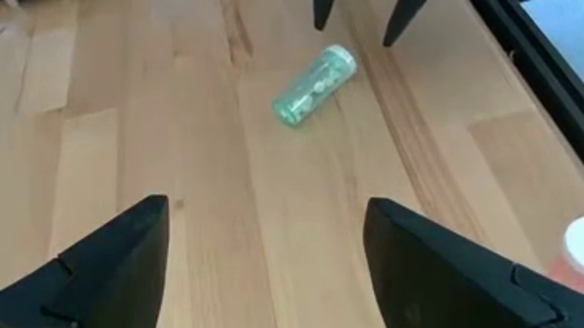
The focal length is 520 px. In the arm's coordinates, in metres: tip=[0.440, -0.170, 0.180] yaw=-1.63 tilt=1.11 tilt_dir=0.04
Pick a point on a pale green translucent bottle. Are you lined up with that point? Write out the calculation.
Pale green translucent bottle: pixel (330, 72)
Where the gripper would land if lowered straight down: below the image
Offset right in the image: about 0.034 m
Offset up in the image: about 0.215 m
Image right, in the arm's axes = (cos(yaw), sin(yaw)) = (cos(-1.63), sin(-1.63)) = (-0.059, -0.998)
Image up, in the arm's axes = (-sin(yaw), cos(yaw)) = (0.998, -0.059)
Move = offset right * image right + offset up * image up = 0.034 * (-0.059, -0.998) + 0.215 * (0.998, -0.059) = (0.213, -0.047) m
New position = tip + move = (0.440, -0.170) + (0.213, -0.047) = (0.653, -0.217) m
Length of the move = sqrt(0.213^2 + (-0.047)^2) = 0.218 m
Lined up (within 0.02 m)? 0.218 >= 0.02, so no
